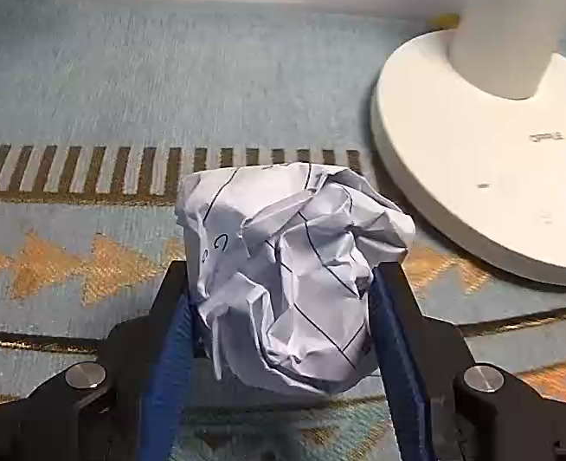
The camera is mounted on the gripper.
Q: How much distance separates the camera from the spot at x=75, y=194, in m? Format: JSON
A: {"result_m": 0.192}
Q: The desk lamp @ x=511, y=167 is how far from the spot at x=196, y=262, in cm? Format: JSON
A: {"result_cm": 15.4}
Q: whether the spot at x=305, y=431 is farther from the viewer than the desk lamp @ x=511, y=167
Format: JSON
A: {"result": false}
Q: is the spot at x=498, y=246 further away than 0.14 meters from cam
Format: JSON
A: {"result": true}
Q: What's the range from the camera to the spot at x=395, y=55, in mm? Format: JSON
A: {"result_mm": 241}
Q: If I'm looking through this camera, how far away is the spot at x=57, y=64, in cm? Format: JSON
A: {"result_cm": 23.1}
